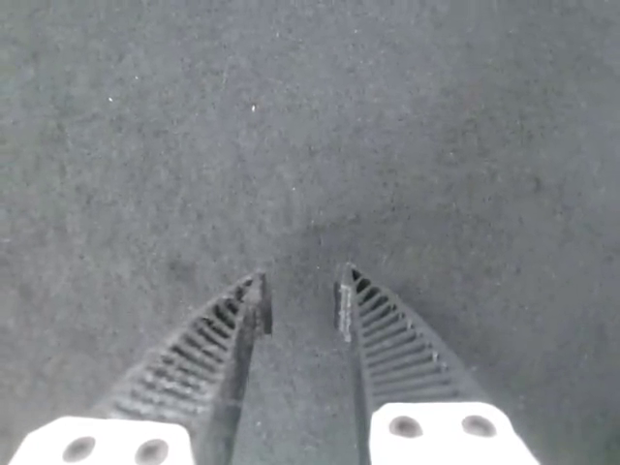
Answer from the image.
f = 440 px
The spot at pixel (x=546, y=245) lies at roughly 6 in from the camera.
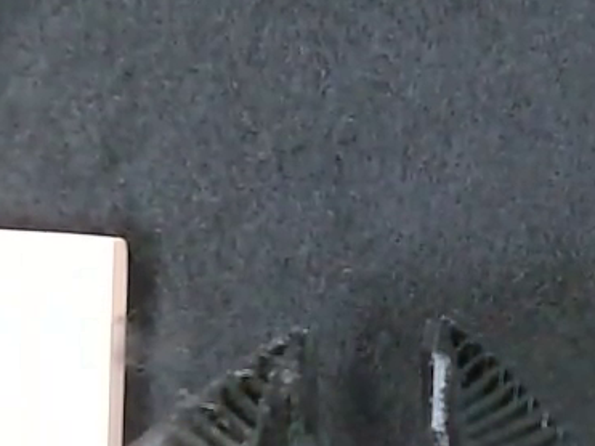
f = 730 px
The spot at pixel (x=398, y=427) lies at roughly 5 in from the camera.
